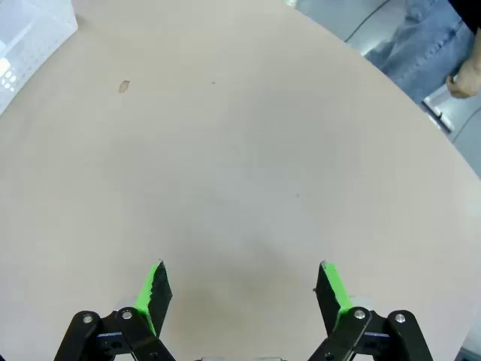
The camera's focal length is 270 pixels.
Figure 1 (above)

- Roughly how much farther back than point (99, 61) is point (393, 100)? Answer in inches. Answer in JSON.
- {"estimate_in": 2.0}
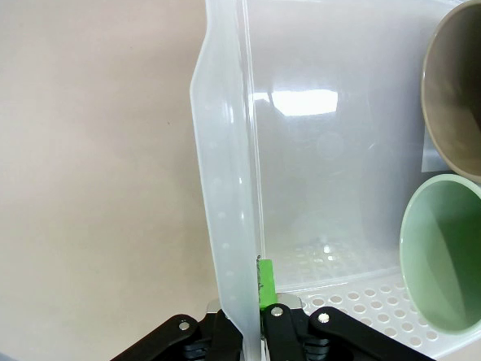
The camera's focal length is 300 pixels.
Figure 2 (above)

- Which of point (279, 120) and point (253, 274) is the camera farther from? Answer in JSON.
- {"estimate": "point (279, 120)"}
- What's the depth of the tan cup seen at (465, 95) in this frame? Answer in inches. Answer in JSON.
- {"estimate_in": 6.0}
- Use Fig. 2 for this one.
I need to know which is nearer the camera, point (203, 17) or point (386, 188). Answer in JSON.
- {"estimate": "point (203, 17)"}
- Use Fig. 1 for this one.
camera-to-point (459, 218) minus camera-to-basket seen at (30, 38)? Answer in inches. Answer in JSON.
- {"estimate_in": 3.5}
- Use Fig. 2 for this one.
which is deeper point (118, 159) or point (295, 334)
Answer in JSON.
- {"estimate": "point (118, 159)"}
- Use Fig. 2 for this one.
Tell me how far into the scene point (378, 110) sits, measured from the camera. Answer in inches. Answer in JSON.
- {"estimate_in": 7.1}
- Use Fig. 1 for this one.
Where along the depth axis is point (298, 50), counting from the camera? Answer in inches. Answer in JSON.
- {"estimate_in": 11.9}
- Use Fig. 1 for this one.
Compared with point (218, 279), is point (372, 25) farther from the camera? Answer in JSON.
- {"estimate": true}
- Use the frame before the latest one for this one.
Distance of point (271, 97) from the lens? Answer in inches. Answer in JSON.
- {"estimate_in": 11.1}
